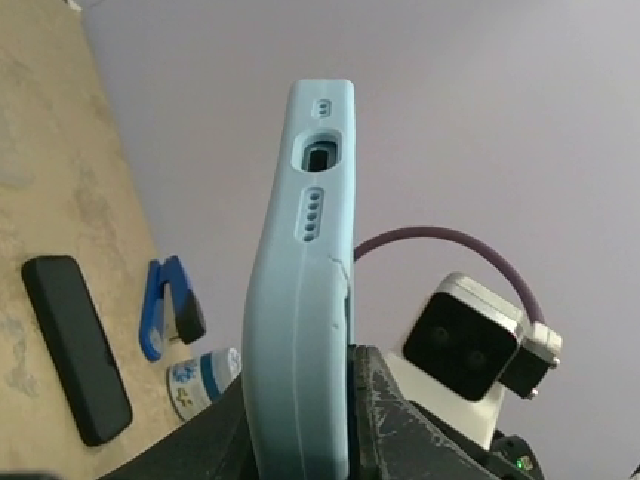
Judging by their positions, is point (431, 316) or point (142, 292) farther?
point (142, 292)

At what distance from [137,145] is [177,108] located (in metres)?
0.071

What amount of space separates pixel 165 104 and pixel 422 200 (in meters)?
0.360

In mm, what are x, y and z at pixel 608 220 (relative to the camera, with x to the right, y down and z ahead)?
(352, -24, 758)

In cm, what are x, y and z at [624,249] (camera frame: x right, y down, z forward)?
(37.0, 1.2, 75.2)

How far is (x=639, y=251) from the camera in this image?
0.749 meters

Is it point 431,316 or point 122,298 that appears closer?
point 431,316

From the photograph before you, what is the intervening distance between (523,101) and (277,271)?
772mm

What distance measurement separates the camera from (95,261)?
614 millimetres

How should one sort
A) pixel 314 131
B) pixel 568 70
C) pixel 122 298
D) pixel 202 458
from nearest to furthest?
pixel 202 458
pixel 314 131
pixel 122 298
pixel 568 70

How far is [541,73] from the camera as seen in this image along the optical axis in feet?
2.584

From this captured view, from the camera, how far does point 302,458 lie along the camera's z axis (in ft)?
0.264

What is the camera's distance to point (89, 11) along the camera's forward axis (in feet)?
2.869

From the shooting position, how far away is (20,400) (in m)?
0.421

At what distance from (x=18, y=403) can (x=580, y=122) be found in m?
0.677

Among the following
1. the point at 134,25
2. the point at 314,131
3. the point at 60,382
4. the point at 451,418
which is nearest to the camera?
the point at 314,131

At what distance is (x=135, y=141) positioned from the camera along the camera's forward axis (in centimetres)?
84.8

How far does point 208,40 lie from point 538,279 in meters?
0.524

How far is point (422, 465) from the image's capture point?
0.078 m

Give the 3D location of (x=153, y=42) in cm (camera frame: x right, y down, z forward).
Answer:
(-22.1, -26.2, 86.1)

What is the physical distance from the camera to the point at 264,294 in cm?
8.0

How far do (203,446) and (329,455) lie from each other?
0.060 feet

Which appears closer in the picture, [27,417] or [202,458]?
[202,458]
